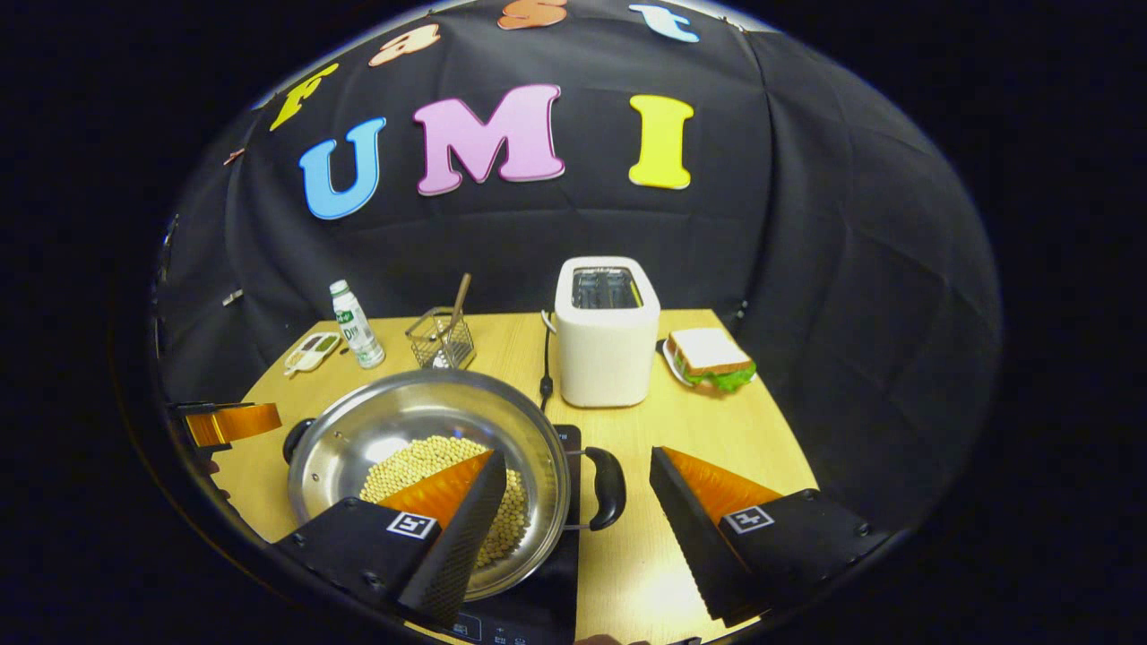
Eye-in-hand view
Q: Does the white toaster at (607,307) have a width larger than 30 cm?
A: No.
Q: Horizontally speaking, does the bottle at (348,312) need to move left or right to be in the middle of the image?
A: Right.
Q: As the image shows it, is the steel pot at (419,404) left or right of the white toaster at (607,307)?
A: Left.
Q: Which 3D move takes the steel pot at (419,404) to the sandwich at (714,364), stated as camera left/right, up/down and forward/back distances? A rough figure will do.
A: Right: 35 cm; up: 3 cm; forward: 11 cm.
